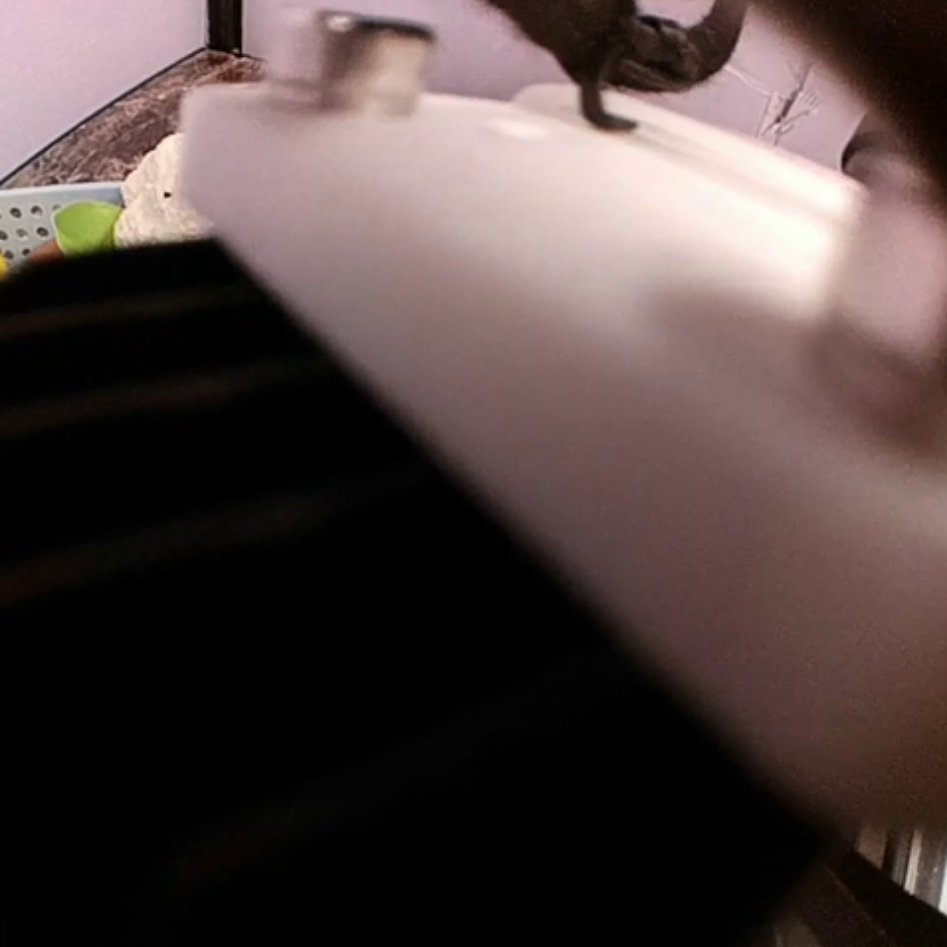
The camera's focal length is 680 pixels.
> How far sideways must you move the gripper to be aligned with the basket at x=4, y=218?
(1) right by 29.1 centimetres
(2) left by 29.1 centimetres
2
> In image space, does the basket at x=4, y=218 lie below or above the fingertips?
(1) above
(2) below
1
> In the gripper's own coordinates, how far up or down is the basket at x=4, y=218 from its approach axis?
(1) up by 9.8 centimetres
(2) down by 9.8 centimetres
1
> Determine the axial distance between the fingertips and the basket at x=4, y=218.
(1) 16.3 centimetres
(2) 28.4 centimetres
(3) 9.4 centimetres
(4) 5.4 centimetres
2
